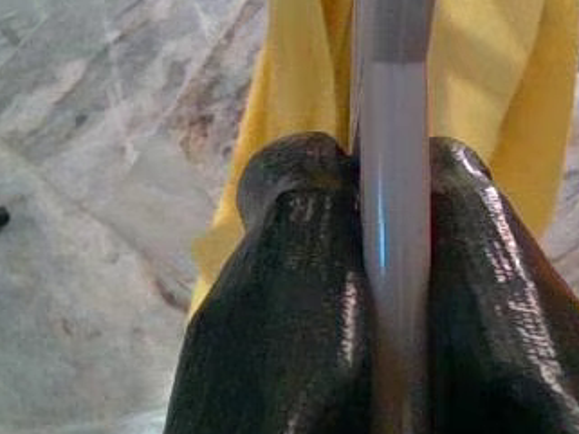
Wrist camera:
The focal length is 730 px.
[request] How far into the scene is the spot at pixel (201, 128), counting from the camera?
1: 0.708 m
2: 0.462 m
3: 1.087 m
4: 0.301 m
[reply] 3
[request] Is the spot at pixel (293, 191) less than 0.05 m out from the lens?
1: No
2: Yes
[reply] 1
[request] How far does the spot at pixel (374, 153) lie from the point of view of this shot?
1: 0.071 m
2: 0.145 m
3: 0.035 m
[reply] 1
